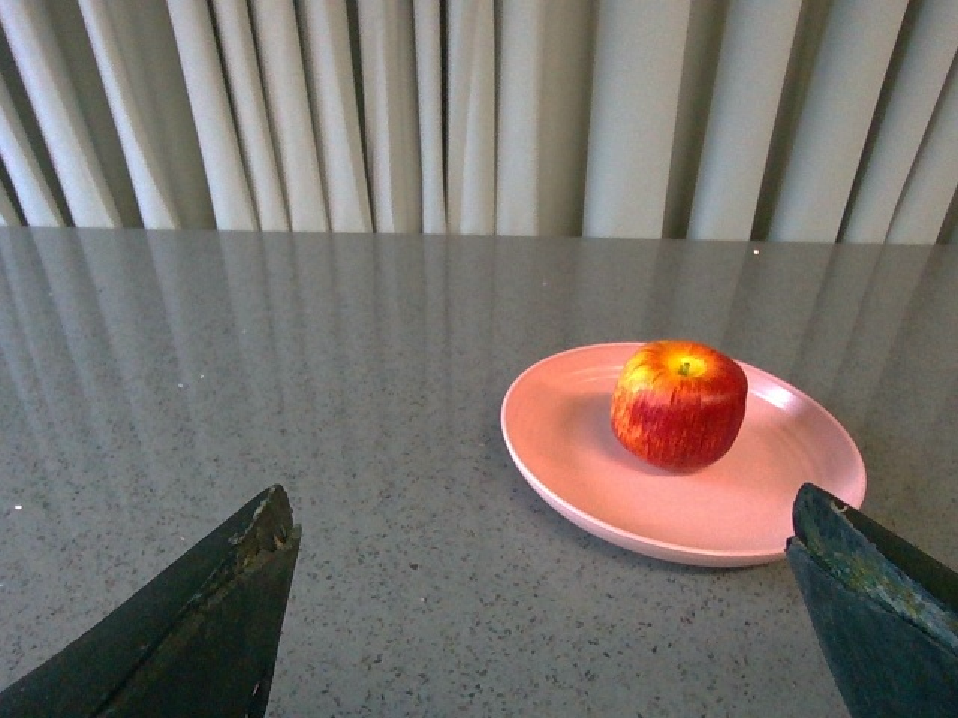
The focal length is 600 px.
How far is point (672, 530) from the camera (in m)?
0.300
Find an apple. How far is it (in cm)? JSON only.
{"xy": [680, 395], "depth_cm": 30.1}
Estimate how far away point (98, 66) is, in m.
0.657
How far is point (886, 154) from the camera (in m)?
0.662
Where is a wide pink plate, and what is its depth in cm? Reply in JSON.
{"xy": [723, 515], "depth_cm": 31.0}
